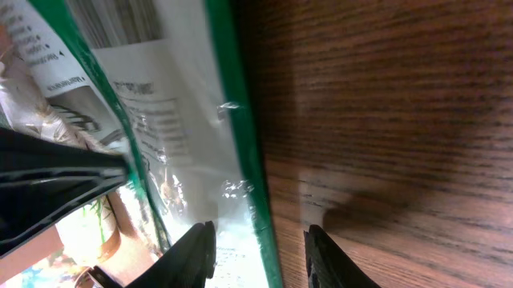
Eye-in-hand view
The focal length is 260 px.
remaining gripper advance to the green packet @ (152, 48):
1.3 centimetres
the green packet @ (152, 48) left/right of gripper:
left
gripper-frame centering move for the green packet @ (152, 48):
left by 3.1 centimetres, up by 6.4 centimetres
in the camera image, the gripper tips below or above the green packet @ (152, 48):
below
